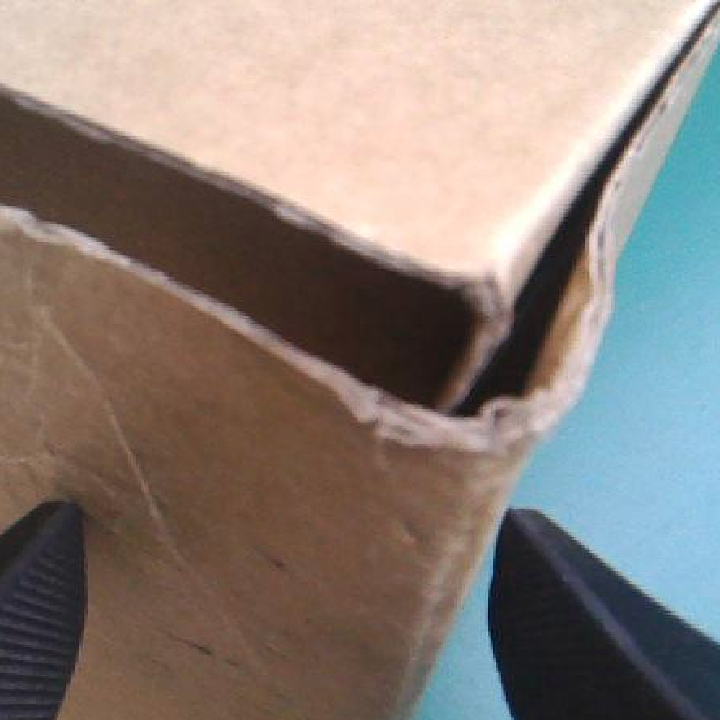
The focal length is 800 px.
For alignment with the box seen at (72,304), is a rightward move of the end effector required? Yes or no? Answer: No
